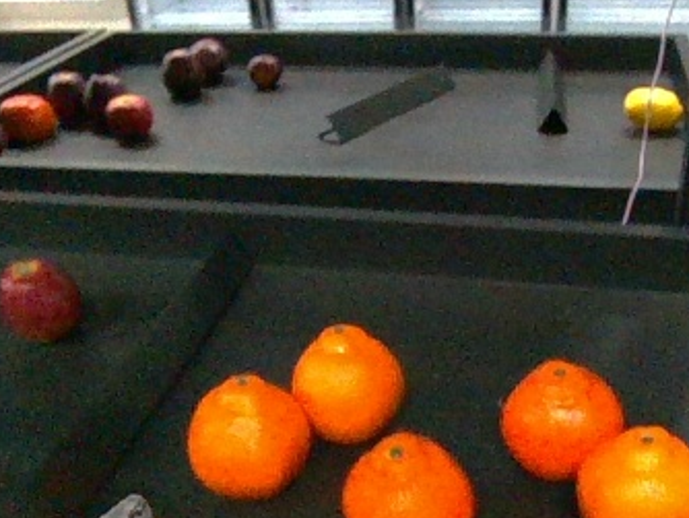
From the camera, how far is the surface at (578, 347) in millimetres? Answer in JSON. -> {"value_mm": 833}
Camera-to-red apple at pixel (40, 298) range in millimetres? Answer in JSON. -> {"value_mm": 910}
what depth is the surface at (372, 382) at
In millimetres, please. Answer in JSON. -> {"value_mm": 698}
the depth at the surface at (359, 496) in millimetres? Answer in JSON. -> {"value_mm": 580}
